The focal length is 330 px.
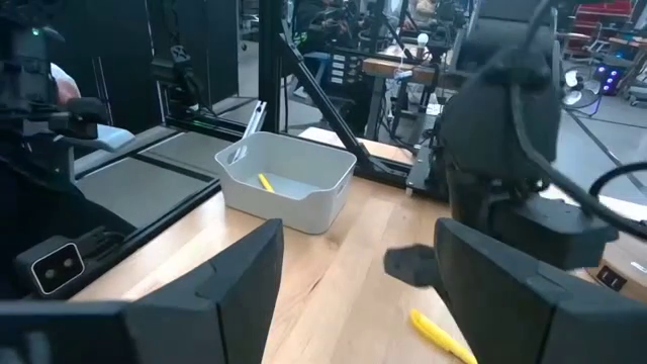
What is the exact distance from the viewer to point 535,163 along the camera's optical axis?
7.72 inches

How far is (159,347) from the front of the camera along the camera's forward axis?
43mm

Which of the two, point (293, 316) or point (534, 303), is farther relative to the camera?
point (293, 316)

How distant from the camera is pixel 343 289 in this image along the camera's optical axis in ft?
1.386

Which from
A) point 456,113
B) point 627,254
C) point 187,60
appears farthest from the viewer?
point 187,60

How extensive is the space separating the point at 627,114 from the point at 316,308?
539.6 centimetres

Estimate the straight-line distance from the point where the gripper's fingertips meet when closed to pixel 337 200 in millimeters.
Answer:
414

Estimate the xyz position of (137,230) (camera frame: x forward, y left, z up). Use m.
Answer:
(0.469, 0.261, -0.072)

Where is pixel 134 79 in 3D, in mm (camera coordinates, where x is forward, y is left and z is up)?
(2577, 1464, 792)

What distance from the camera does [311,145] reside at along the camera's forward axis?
2.034ft

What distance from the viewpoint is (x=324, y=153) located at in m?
0.616

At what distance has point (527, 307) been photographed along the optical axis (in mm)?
62

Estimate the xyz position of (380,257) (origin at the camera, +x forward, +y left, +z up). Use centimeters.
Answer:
(48.4, -8.8, -11.4)

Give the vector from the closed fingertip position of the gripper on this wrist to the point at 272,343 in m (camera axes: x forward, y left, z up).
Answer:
(0.235, 0.061, -0.153)

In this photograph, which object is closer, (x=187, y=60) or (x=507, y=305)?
(x=507, y=305)

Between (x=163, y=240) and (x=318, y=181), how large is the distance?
28.4 cm

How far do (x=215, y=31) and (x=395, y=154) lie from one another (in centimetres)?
316.7

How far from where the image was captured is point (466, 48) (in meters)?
0.272

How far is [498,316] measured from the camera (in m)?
0.070

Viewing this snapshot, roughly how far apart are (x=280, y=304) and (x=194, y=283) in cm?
35.2

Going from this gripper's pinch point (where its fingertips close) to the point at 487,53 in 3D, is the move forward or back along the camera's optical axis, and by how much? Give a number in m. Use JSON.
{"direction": "forward", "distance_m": 0.154}

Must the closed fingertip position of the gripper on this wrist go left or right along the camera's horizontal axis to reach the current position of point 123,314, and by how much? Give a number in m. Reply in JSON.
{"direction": "left", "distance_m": 0.032}

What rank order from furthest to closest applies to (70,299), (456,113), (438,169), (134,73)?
(134,73)
(438,169)
(70,299)
(456,113)

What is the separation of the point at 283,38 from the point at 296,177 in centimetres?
26.0

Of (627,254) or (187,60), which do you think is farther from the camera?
(187,60)

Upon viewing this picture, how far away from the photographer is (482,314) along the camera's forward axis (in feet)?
0.250

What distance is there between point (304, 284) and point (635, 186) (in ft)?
11.344
